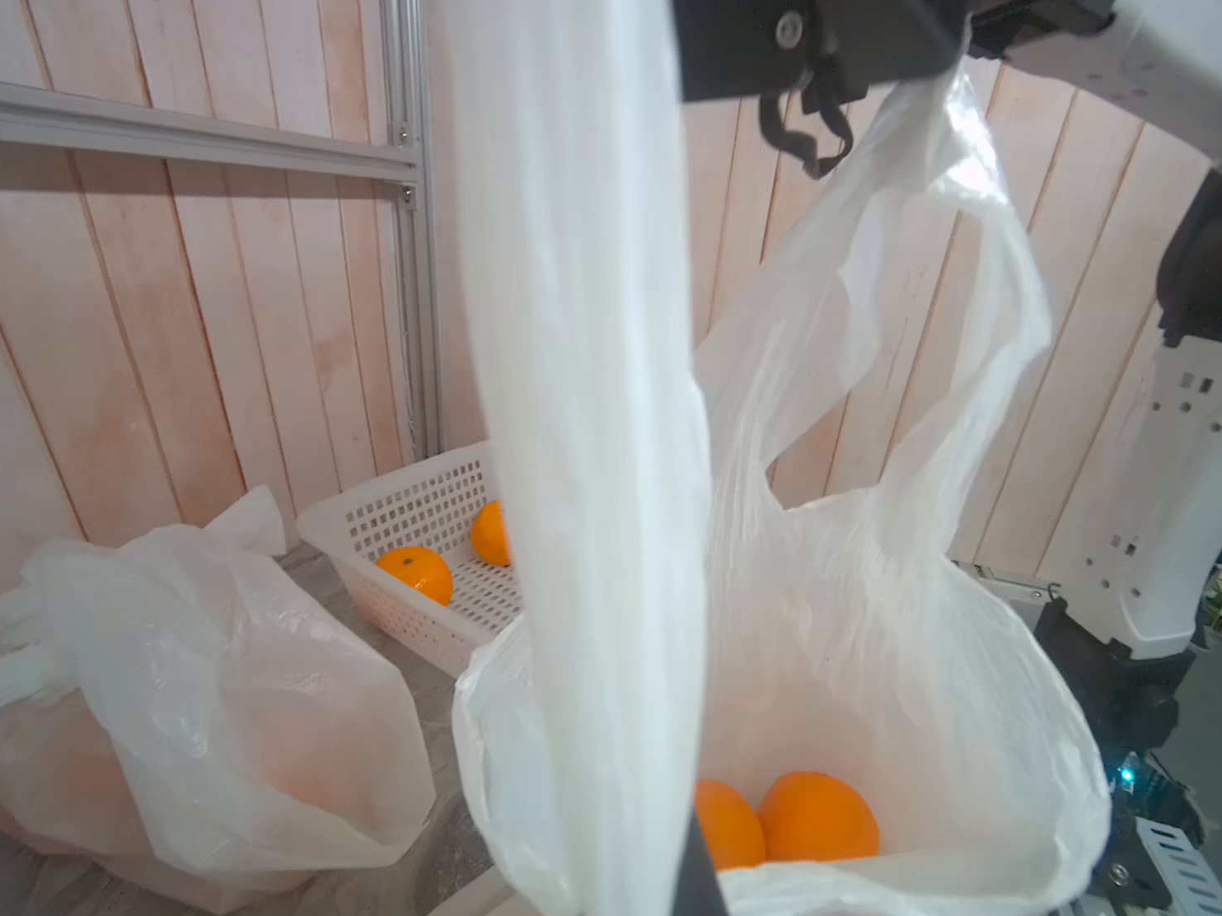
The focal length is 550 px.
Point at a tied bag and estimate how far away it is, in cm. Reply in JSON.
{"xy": [180, 683], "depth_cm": 24.7}
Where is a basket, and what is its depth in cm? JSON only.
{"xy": [395, 516], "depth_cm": 54.3}
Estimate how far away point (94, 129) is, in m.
0.366
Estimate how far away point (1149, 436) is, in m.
0.342
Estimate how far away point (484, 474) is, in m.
0.638
